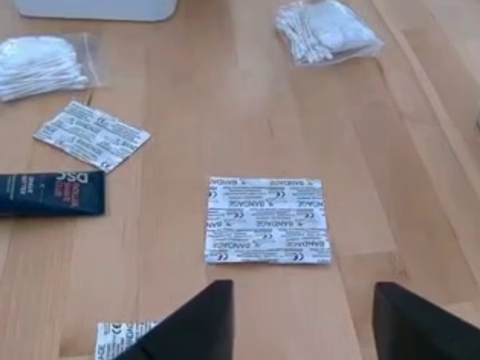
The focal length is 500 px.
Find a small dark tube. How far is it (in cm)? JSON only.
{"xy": [48, 193], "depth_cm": 37.1}
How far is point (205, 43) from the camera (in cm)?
53.0
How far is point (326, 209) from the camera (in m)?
0.386
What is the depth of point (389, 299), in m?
0.097
